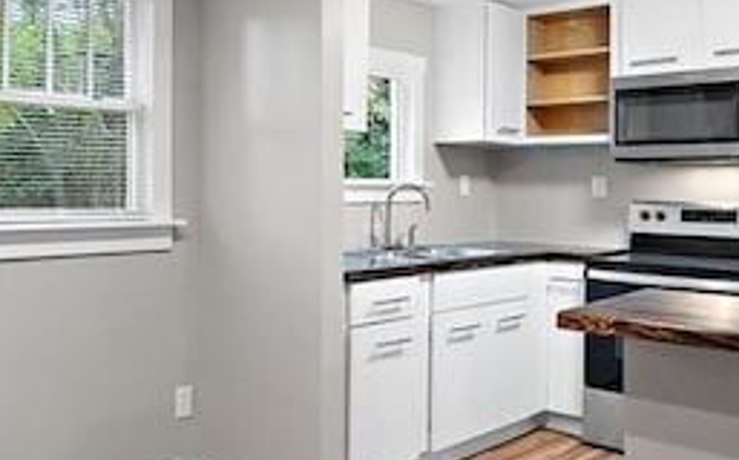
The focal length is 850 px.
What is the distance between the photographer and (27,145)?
9.61 ft

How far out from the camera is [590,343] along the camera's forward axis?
14.4 feet

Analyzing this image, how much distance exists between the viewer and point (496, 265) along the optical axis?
4.26 m

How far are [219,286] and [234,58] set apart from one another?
921 millimetres

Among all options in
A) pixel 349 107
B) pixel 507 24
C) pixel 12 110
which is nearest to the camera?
pixel 12 110

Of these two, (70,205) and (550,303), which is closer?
(70,205)

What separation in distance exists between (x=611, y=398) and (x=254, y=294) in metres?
1.96

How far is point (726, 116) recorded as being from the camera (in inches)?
170

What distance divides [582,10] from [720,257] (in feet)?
4.85

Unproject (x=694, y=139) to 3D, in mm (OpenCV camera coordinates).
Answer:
(1470, -422, 4401)

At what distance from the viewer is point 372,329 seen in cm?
346

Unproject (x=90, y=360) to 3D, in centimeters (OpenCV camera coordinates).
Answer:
(-106, 50, 310)

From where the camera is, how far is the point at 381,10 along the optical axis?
4629mm

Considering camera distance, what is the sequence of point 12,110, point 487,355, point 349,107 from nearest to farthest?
point 12,110 < point 349,107 < point 487,355

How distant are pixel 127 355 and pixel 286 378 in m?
0.63

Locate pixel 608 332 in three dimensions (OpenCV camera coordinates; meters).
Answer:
(0.56, 0.25, 2.23)

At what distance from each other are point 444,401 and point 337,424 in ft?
2.70

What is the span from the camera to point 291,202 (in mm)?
3193

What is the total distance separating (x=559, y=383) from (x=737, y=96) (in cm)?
159

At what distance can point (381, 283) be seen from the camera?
3.49 m

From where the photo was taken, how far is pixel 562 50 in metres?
5.08

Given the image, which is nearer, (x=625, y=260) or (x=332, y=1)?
(x=332, y=1)

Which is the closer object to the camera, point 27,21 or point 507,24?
point 27,21
